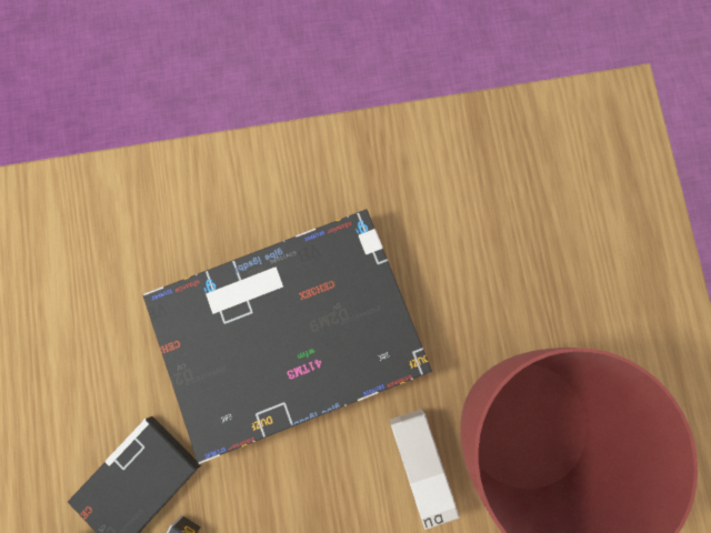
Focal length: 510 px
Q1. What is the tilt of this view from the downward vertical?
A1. approx. 8°

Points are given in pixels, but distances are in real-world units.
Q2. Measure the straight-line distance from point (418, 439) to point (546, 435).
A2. approx. 0.076m

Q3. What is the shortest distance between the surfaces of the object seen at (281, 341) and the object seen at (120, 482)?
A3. approx. 0.009m

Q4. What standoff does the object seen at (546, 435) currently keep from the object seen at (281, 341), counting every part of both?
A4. approx. 0.022m

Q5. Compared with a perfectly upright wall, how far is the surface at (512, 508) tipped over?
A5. approx. 9°

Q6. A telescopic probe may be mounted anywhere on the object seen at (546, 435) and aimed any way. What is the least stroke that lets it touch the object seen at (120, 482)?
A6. approx. 0.148m

